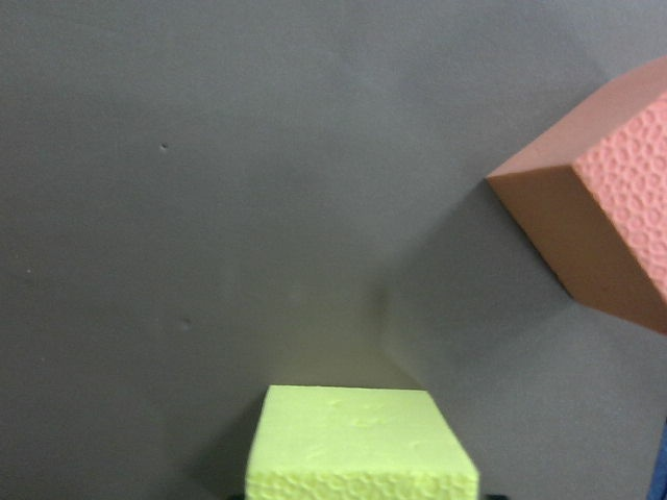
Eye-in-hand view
Roughly how far is the surface at x=420, y=352 from the surface at x=236, y=177 in the actual scene in centimetres? No need to be exact.
=> 9
Estimate the camera's range to the surface at x=114, y=345. [centimetres] No need to be exact.
=> 18
Depth of the surface at x=393, y=218 from the viewer in centimetres? No need to be exact.
=> 18
The surface at x=420, y=352 is less than 10 centimeters from camera, true?
=> No.
If you measured straight from the surface at x=114, y=345 to the surface at x=393, y=218 with a ruler, what would you get in centimetres? No need to be exact.
=> 11
I'm wondering how far the surface at x=618, y=427 is from the surface at x=452, y=411. [centimetres] No need to be exact.
=> 7
